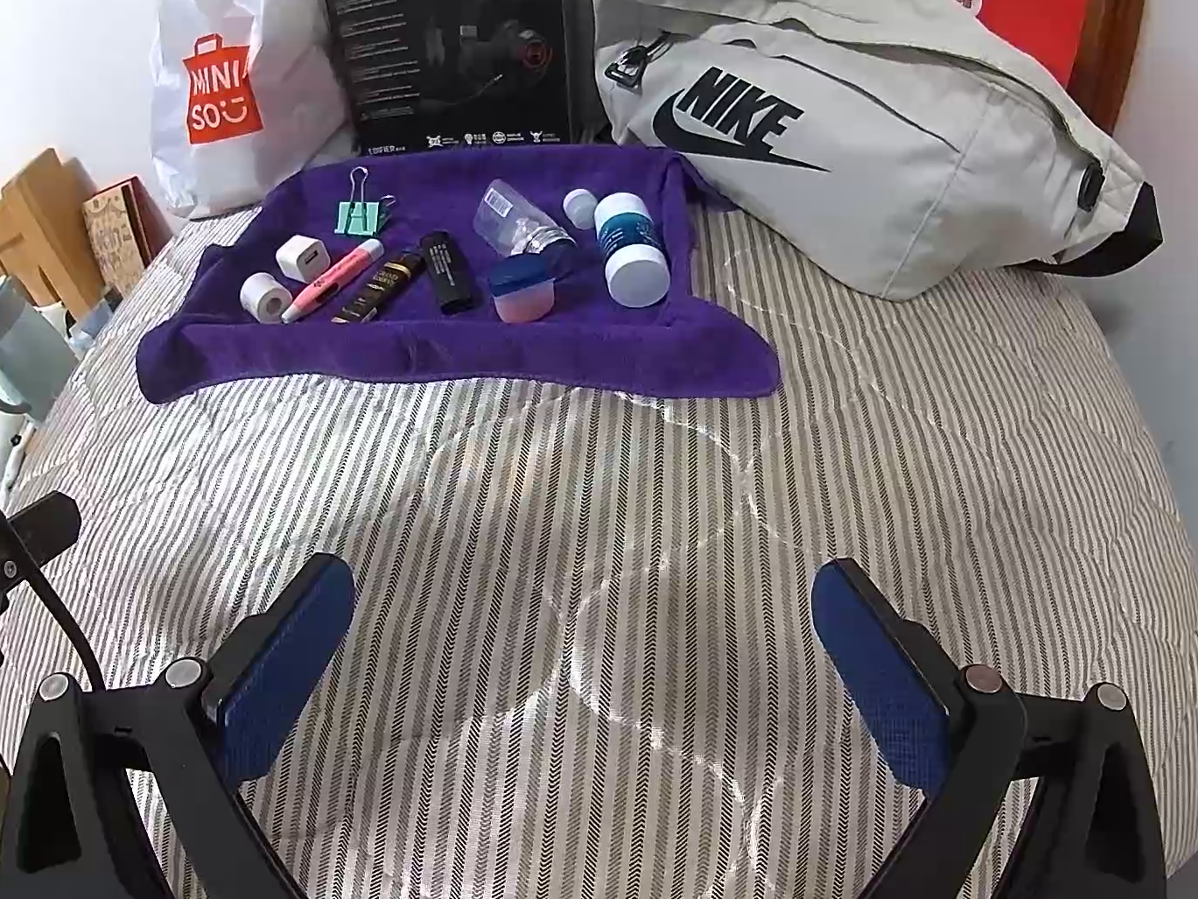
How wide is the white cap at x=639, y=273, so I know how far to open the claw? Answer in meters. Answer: Somewhere near 0.035m.
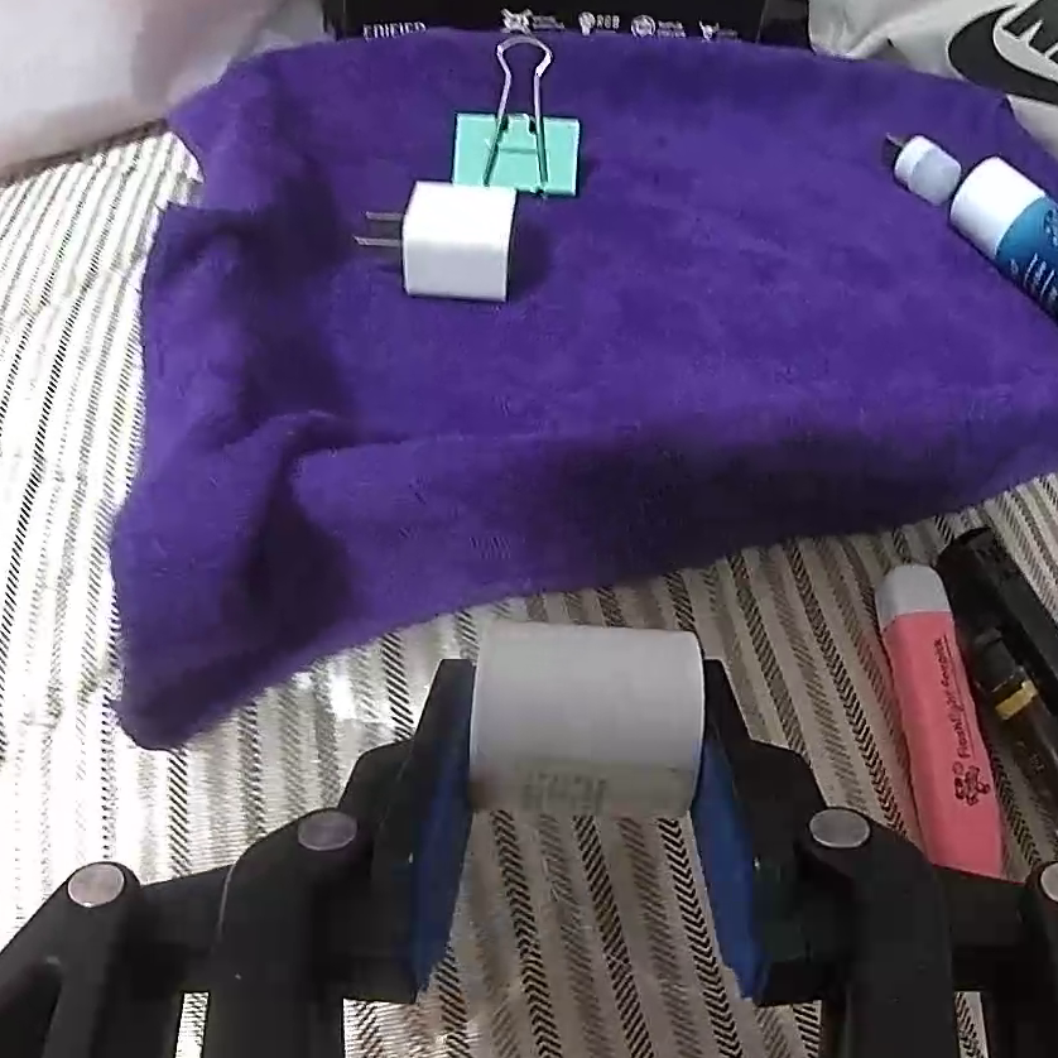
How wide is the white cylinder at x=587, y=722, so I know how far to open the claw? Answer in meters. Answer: Somewhere near 0.030m.
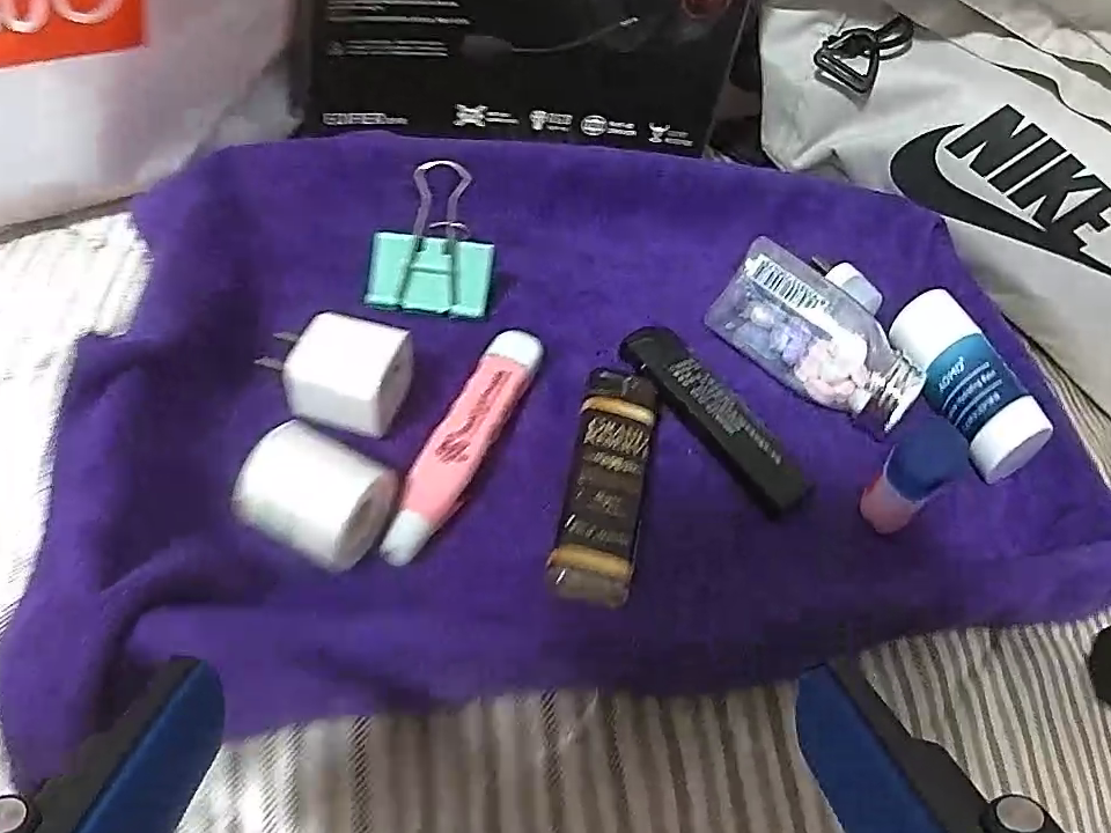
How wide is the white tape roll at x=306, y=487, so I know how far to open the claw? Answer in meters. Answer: Somewhere near 0.040m.
